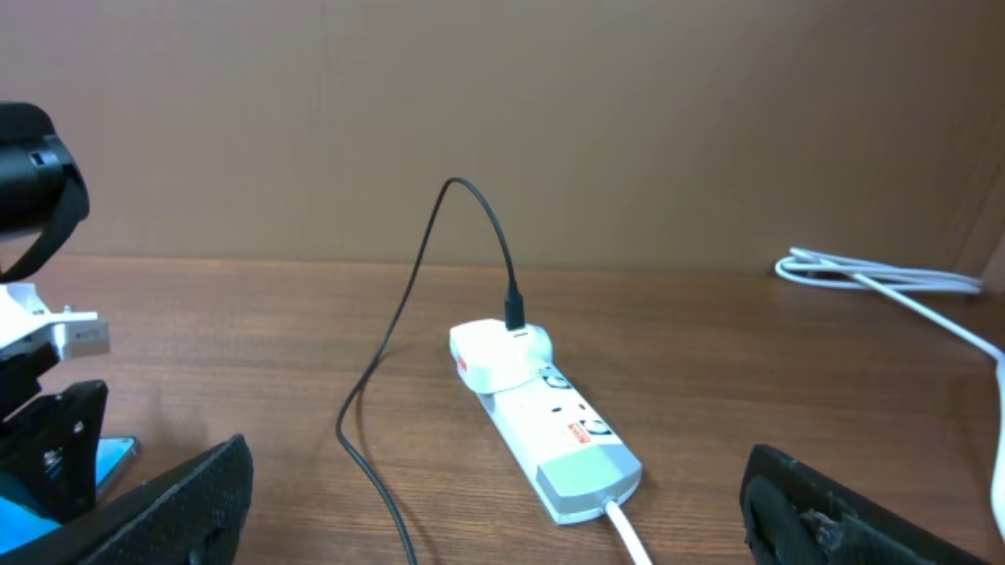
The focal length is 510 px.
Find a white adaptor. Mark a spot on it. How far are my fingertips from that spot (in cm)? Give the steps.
Where the fingertips would meet: pixel (496, 468), depth ≈ 9.5 cm
White adaptor: pixel (577, 462), depth ≈ 31.5 cm
Ahead = object depth - fingertip depth = 31.5 - 9.5 = 22.0 cm
Right of the fingertips ≈ 4.9 cm
Down from the fingertips ≈ 7.7 cm
Straight-line distance = √(ahead² + right² + down²) = √(22.0² + 4.9² + 7.7²) = 23.8 cm
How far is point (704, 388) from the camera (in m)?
0.424
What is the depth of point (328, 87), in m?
0.570
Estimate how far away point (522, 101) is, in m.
0.567
